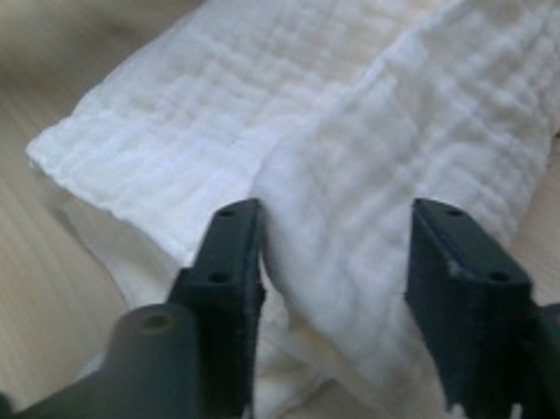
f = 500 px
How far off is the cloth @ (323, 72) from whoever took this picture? Maybe 0.151 meters.
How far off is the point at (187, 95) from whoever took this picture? Maybe 0.166 meters.
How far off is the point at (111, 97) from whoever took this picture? Maybe 0.174 meters.
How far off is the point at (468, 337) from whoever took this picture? Maybe 0.071 meters.
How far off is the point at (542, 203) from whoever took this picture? Maybe 0.146 meters.
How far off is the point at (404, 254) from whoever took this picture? Maybe 0.100 meters.
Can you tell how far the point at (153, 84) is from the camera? 0.171 meters from the camera.
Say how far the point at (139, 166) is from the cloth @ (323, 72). It's about 0.062 meters.
